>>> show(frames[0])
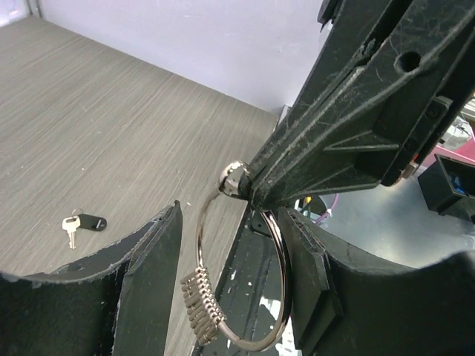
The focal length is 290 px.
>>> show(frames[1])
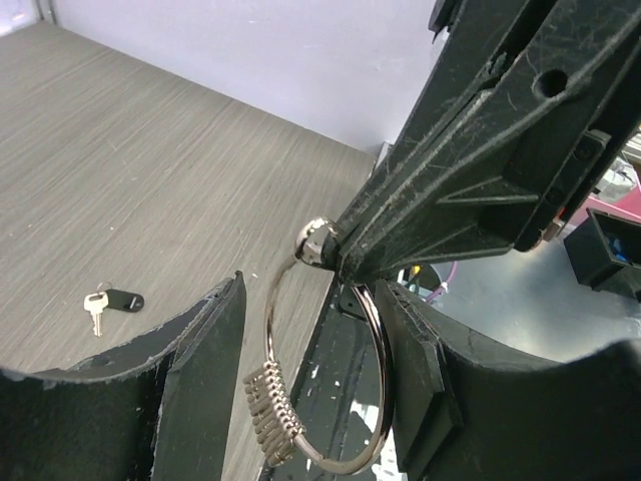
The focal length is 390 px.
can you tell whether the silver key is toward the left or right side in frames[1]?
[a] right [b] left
b
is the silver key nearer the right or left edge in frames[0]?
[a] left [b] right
a
